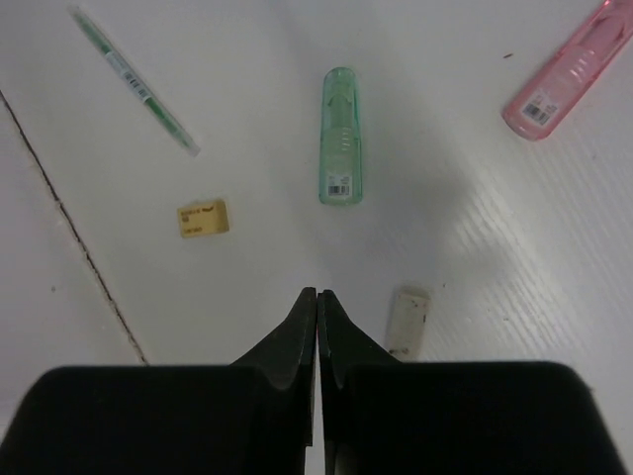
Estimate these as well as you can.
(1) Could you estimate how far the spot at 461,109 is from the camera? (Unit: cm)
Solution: 22.8 centimetres.
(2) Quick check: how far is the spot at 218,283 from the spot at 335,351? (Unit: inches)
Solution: 8.4 inches.
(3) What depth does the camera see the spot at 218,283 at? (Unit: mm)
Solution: 284 millimetres.
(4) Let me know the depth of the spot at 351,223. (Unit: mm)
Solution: 253 millimetres.
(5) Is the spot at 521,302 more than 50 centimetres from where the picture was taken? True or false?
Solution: False.
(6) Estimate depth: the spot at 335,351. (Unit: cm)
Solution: 8.7 centimetres.
